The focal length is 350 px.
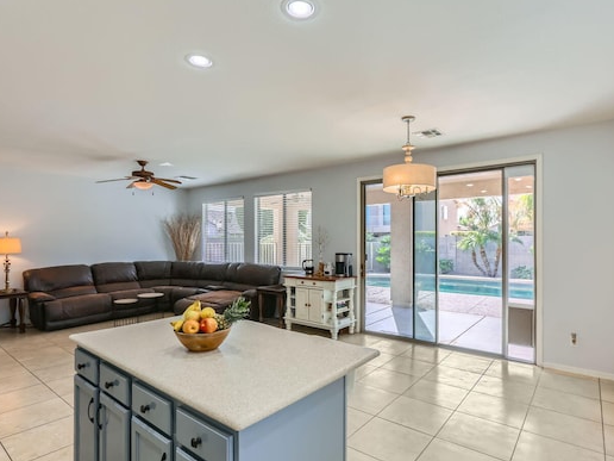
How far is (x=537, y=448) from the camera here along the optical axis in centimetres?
227

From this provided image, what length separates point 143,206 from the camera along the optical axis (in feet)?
24.8

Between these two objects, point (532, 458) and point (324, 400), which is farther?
point (532, 458)

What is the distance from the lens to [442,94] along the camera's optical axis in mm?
2777

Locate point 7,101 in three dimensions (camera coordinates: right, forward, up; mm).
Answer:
(-2473, 3082, 1062)

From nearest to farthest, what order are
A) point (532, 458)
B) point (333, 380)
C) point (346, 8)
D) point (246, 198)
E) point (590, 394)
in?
point (333, 380)
point (346, 8)
point (532, 458)
point (590, 394)
point (246, 198)

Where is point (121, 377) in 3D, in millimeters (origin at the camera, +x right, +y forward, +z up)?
(-875, 1697, -697)

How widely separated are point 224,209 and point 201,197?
756 millimetres

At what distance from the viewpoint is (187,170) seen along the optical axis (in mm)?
6083

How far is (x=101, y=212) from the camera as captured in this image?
275 inches

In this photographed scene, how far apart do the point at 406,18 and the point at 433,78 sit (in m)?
0.77

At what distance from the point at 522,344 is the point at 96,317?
20.8 feet

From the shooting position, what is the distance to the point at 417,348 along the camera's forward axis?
4.45 meters

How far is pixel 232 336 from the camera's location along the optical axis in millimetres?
2099

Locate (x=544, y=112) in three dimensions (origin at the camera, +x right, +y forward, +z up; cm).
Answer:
(217, 310, 107)

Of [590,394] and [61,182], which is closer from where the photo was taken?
[590,394]

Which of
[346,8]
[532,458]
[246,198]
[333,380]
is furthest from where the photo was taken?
[246,198]

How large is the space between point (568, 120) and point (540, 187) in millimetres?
702

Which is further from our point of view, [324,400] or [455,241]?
[455,241]

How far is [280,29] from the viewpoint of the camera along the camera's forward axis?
6.43ft

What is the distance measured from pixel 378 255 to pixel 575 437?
3.26 metres

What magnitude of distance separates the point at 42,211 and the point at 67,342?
261cm

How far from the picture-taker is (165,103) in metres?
3.09
